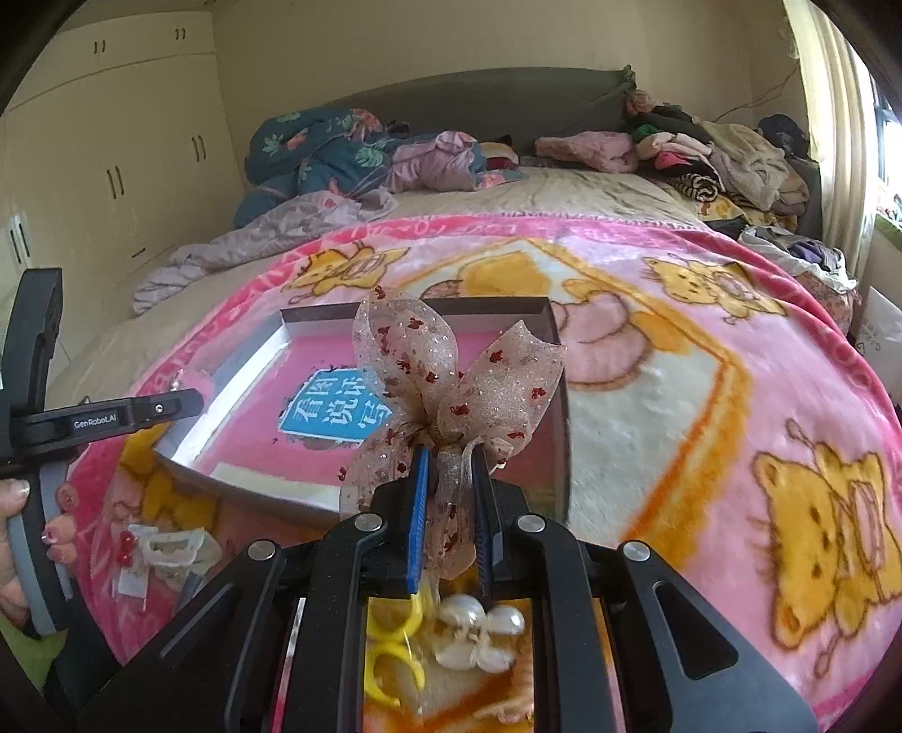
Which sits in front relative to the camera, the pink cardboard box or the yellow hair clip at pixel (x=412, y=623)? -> the yellow hair clip
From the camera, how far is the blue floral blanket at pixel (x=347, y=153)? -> about 1.074 meters
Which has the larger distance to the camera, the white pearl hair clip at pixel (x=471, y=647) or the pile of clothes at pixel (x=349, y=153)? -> the pile of clothes
